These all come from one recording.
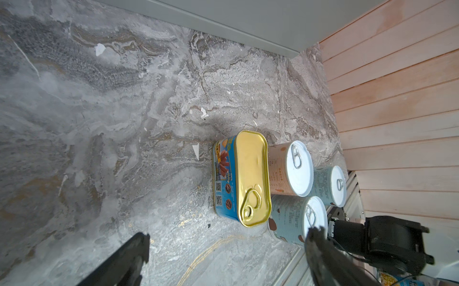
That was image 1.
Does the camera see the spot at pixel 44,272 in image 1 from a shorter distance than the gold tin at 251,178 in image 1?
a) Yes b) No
a)
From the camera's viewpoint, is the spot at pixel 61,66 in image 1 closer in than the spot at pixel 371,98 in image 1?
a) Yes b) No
a)
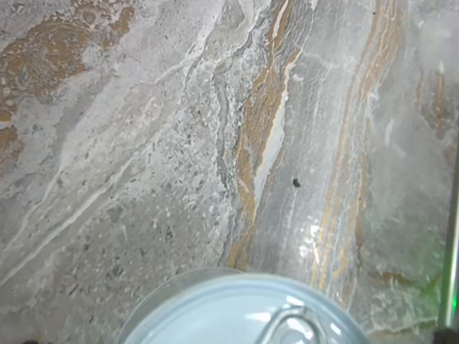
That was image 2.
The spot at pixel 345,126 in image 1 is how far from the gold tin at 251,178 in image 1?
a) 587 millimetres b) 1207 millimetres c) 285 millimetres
a)
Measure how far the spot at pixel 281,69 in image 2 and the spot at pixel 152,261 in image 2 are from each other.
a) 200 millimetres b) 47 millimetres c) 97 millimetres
c)
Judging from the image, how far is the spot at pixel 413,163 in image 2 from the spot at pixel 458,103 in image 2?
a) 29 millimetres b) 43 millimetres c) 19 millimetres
b)
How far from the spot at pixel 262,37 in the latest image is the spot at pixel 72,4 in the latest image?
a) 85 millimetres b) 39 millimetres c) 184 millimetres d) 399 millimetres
a)
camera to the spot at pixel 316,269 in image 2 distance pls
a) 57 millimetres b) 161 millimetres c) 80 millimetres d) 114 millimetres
b)
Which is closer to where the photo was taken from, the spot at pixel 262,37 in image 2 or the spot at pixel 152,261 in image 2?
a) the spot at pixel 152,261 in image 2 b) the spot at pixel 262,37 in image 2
a)
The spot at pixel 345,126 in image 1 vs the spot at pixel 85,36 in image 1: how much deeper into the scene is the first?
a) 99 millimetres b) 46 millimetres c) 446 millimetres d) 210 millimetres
c)
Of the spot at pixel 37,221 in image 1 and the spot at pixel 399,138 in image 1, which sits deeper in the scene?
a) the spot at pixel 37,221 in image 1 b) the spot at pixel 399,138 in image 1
b)
